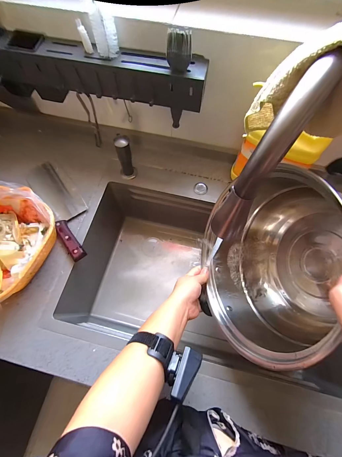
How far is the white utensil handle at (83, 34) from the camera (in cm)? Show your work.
Endpoints: (77, 18), (90, 54)
Real size ≈ 7.2 cm
Size in pixels = √((90 - 77)² + (54 - 18)²) = 38 px
Focal length ≈ 220 px
Distance = focal length · real size / size in pixels = 220 · 7.2 / 38 = 41.7 cm
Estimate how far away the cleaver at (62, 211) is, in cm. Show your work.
Endpoints: (35, 166), (86, 255)
Real size ≈ 26.2 cm
Size in pixels = √((86 - 35)² + (255 - 166)²) = 103 px
Distance = focal length · real size / size in pixels = 220 · 26.2 / 103 = 56.0 cm
